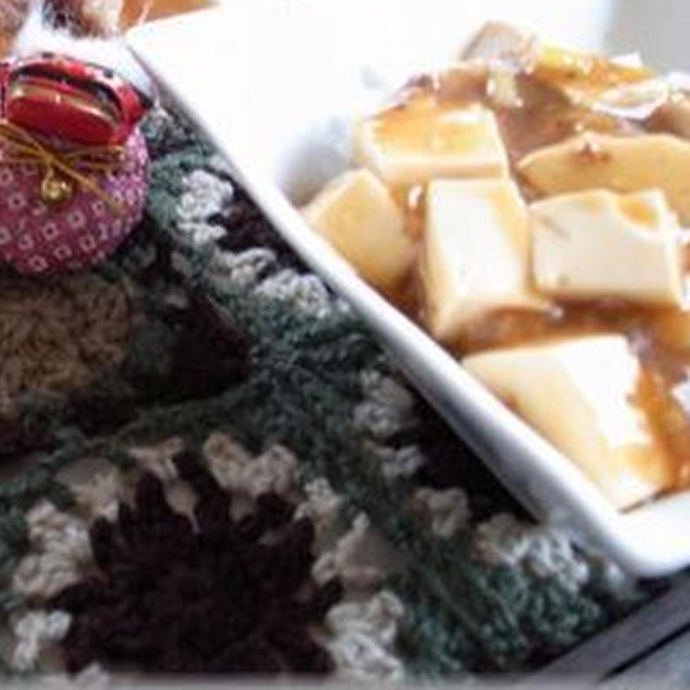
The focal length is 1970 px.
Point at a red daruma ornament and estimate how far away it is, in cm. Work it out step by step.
Position in the image: (54, 165)
Edges: (21, 272), (88, 64)
Apparent size = √((88 − 21)² + (272 − 64)²) = 219 px
Real size ≈ 5.5 cm
Distance from the camera = focal length × real size / apparent size = 1970 × 5.5 / 219 = 49.5 cm
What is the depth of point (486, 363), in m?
0.44
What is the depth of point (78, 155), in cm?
49.7
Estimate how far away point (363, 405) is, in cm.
47.3
